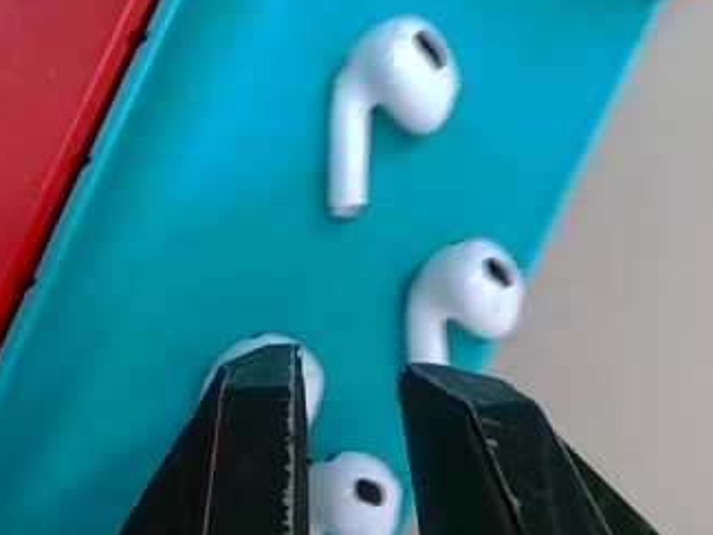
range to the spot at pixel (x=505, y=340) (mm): 154
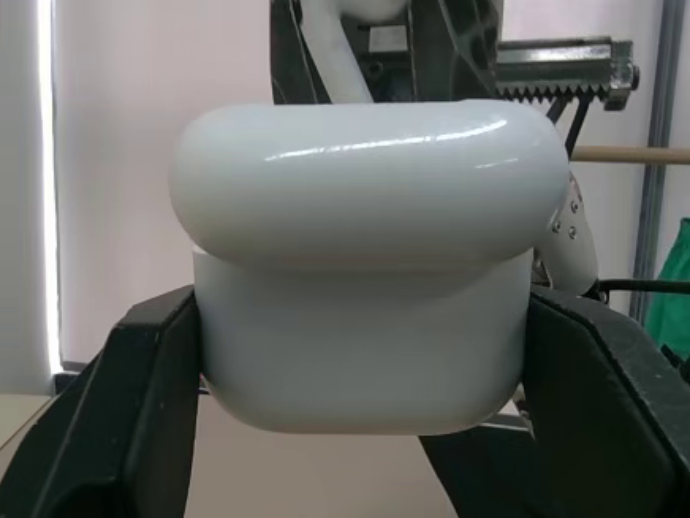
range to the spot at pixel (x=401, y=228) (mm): 76
